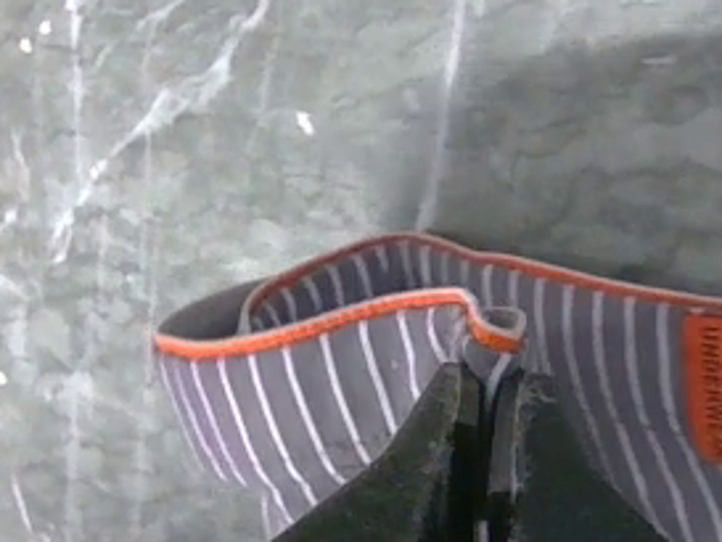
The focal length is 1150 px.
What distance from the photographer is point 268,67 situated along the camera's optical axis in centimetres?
24.9

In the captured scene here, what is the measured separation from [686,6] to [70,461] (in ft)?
0.845

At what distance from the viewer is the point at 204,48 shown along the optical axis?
0.259 meters

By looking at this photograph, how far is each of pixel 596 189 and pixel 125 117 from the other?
0.428 ft

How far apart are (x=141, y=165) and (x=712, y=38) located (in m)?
0.157

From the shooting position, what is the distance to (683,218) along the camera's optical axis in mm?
194

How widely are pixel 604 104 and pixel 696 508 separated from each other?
0.073 metres

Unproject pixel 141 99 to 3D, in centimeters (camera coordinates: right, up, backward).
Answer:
(-5.0, 4.1, -28.0)

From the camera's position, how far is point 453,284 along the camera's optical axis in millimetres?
224

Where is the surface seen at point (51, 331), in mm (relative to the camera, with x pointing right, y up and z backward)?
(-87, -17, -348)

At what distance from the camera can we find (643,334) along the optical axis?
0.636 ft

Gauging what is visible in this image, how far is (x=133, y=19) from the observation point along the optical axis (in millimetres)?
272

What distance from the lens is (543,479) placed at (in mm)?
102

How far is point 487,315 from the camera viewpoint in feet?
0.702

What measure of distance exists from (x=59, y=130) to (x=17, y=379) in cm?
9.9

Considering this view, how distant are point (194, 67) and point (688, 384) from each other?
13.4 centimetres

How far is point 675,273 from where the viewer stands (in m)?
0.200

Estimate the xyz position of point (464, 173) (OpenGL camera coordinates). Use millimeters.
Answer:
(21, 19, -224)
